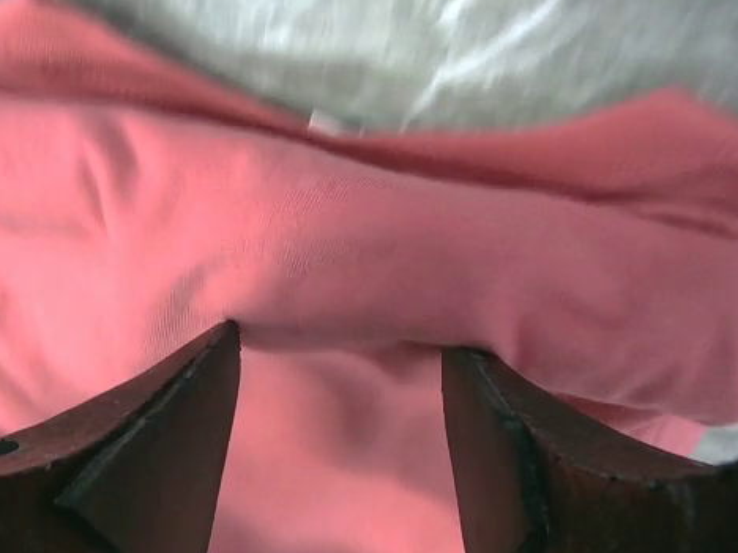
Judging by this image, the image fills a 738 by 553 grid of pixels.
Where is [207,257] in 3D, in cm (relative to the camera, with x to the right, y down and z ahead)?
(-3.8, -0.4, 14.5)

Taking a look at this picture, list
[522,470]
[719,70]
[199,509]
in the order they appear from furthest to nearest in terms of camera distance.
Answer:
1. [719,70]
2. [199,509]
3. [522,470]

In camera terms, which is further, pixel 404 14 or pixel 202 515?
pixel 404 14

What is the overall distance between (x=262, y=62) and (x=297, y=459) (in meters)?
0.12

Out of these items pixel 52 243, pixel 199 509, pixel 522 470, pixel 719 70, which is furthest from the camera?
pixel 52 243

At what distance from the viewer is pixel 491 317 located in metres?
0.14

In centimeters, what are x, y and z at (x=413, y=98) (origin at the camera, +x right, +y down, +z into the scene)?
(1.1, -4.5, 15.5)

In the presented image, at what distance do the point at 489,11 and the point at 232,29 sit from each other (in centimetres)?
6.5

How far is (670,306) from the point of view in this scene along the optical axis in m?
0.14

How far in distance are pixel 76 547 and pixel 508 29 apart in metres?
0.13

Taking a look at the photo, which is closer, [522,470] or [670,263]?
[522,470]

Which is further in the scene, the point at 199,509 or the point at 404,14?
the point at 404,14

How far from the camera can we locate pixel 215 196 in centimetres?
14.1

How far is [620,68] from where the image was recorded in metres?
0.14

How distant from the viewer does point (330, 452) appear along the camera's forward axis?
185 mm

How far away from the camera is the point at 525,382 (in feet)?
0.34

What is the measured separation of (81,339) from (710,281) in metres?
0.17

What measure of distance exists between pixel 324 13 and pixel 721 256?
110 mm

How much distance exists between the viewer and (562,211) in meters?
0.14

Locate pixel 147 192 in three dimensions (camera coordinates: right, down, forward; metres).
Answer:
(-0.053, -0.020, 0.146)

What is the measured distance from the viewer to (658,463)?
68 mm

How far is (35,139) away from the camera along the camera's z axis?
146 millimetres

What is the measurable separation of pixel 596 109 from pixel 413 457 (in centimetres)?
10.6
